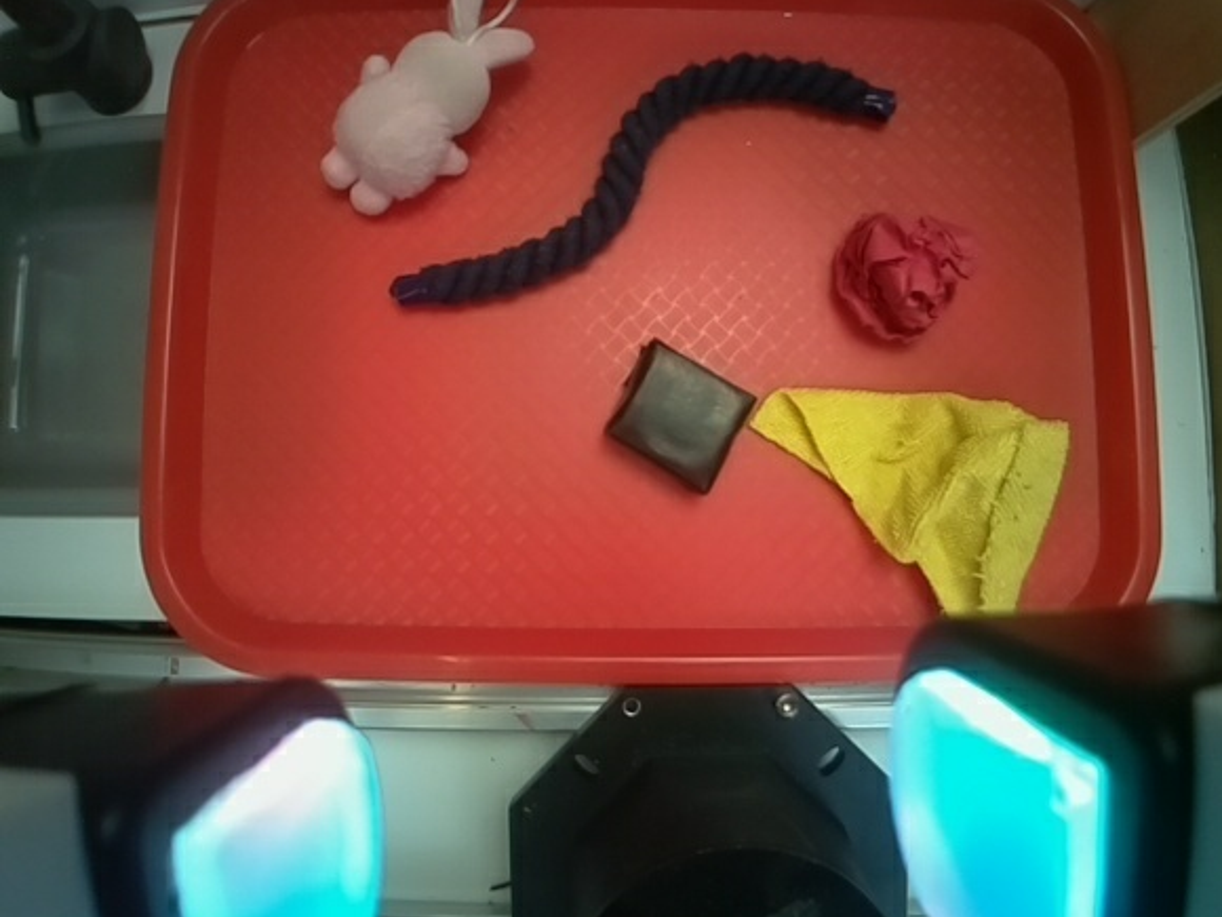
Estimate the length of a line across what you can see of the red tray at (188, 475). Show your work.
True size ≈ 39.6 cm
Edge pixels: (152, 316), (1147, 316)
Apparent size = 1147 − 152 = 995 px
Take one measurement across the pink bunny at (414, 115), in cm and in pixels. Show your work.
True size ≈ 9.0 cm
Edge pixels: (342, 188), (503, 27)
Apparent size = √((503 − 342)² + (188 − 27)²) = 228 px
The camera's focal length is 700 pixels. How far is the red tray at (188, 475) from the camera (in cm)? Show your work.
Depth = focal length × true size / apparent size = 700 × 39.6 / 995 = 27.9 cm
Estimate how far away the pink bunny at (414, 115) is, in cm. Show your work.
Depth = focal length × true size / apparent size = 700 × 9.0 / 228 = 27.6 cm
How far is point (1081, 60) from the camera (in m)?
0.289
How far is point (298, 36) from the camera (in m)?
0.281
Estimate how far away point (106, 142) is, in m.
0.275
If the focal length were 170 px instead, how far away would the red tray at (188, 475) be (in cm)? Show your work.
Depth = focal length × true size / apparent size = 170 × 39.6 / 995 = 6.8 cm
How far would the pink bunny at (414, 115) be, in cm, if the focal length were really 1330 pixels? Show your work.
Depth = focal length × true size / apparent size = 1330 × 9.0 / 228 = 52.5 cm
